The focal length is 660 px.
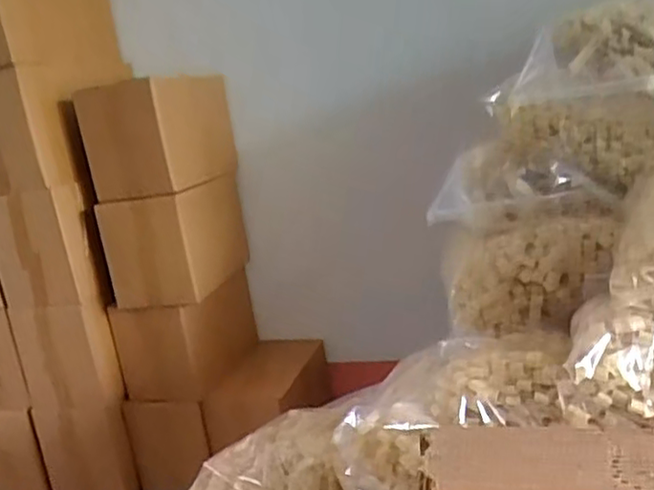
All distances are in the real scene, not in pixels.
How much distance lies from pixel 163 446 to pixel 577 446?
1.072m

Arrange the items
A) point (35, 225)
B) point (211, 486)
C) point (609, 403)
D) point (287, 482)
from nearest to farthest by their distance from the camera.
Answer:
point (609, 403), point (287, 482), point (211, 486), point (35, 225)

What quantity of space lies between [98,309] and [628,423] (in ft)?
3.641

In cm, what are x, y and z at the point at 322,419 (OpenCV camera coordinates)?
(-0.7, 28.4, 106.5)

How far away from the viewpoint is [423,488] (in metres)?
0.708

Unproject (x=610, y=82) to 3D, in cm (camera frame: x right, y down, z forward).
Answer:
(42.6, -24.4, 98.5)

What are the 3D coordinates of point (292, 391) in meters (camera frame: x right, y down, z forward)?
(-0.077, 0.322, 1.438)

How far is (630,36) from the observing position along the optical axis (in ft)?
3.161

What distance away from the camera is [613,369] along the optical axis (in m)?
0.756

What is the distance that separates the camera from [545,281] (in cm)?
106.6

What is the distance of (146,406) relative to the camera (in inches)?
59.12

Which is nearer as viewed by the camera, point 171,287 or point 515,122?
point 515,122

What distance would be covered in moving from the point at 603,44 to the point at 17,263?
49.02 inches

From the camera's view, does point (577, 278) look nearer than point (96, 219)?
Yes

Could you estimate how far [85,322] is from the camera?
1452 mm

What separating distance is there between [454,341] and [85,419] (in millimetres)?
921

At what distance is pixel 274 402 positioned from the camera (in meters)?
1.427

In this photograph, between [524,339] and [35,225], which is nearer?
[524,339]

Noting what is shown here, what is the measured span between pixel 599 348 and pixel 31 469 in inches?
53.89

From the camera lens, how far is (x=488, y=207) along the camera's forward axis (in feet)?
3.580

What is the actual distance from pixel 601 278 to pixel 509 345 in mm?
176

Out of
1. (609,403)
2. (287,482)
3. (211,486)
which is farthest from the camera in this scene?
(211,486)

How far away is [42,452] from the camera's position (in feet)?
5.134
